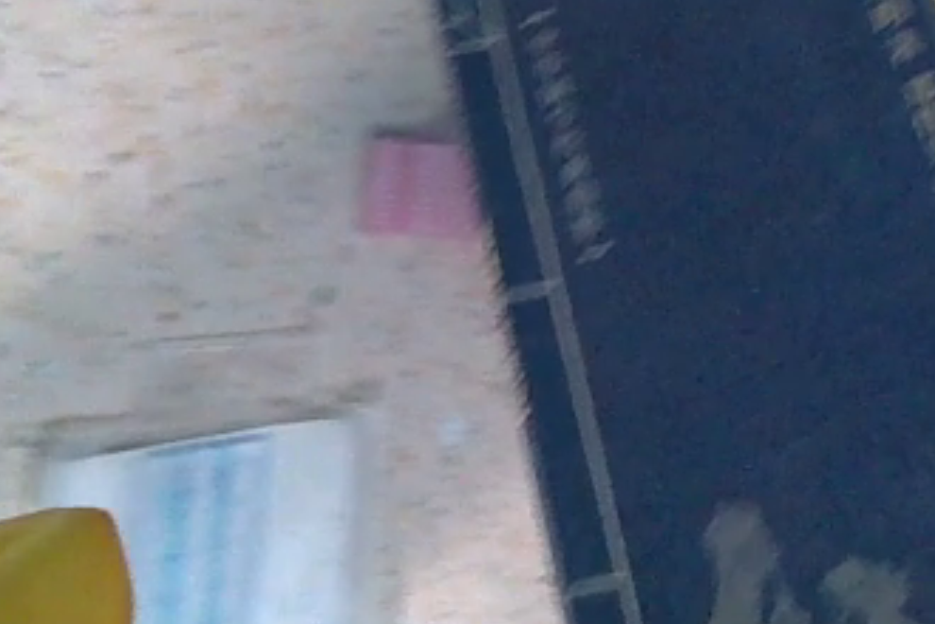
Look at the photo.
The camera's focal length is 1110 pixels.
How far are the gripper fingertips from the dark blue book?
10.5 centimetres
